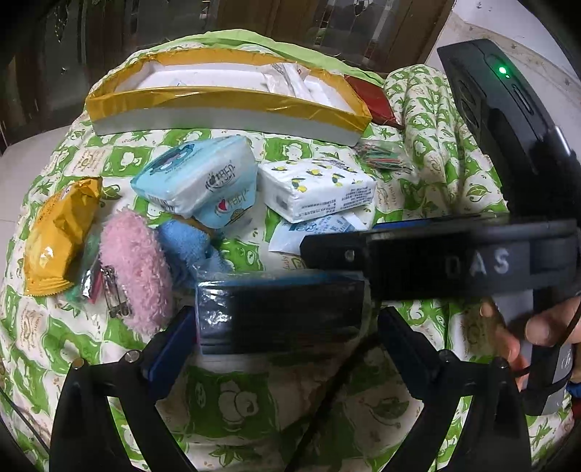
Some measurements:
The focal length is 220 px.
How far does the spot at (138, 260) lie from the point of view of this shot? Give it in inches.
Around 3 in
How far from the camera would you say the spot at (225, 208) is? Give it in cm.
Around 11 cm
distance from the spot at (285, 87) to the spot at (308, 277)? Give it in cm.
Around 23 cm
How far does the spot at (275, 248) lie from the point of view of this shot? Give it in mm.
Around 140 mm
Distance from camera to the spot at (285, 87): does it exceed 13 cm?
Yes
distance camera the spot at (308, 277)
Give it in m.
Around 0.10 m
